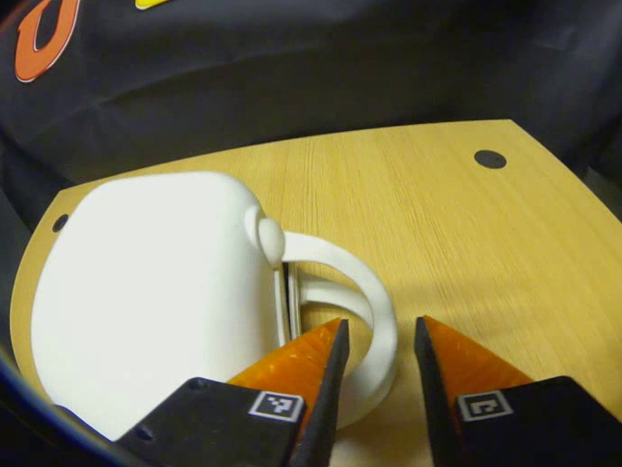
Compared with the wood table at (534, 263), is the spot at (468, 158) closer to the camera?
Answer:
No.
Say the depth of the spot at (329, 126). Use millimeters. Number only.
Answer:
459
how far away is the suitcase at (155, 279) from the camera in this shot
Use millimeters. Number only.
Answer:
158
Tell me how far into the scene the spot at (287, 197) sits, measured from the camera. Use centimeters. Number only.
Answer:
39.5
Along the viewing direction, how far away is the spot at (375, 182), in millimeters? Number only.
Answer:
377
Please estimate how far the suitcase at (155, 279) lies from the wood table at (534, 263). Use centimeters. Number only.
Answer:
34.4
